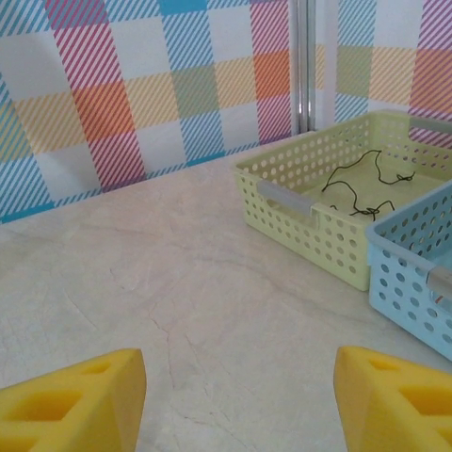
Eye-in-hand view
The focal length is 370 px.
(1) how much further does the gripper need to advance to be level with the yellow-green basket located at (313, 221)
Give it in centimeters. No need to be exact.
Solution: The fingertips would draw level with the yellow-green basket located at (313, 221) after a forward move of 26 centimeters.
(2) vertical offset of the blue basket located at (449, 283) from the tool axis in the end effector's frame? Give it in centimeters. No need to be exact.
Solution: The TCP, moving up or down in gripper coordinates to center on the blue basket located at (449, 283), needs to go 6 centimeters down.
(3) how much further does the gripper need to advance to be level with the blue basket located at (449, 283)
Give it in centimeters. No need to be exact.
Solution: The fingertips would draw level with the blue basket located at (449, 283) after a forward move of 13 centimeters.
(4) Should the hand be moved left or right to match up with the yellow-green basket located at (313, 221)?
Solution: To grasp the yellow-green basket located at (313, 221), the jaws have to slide right.
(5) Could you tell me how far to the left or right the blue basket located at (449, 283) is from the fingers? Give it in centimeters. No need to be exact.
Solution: Relative to the jaws, the side-to-side position of the blue basket located at (449, 283) is 14 centimeters right.
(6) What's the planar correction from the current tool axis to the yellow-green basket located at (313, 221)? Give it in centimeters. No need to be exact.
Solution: The alignment correction needed for the yellow-green basket located at (313, 221) in the gripper frame is 8 centimeters right and 8 centimeters down.
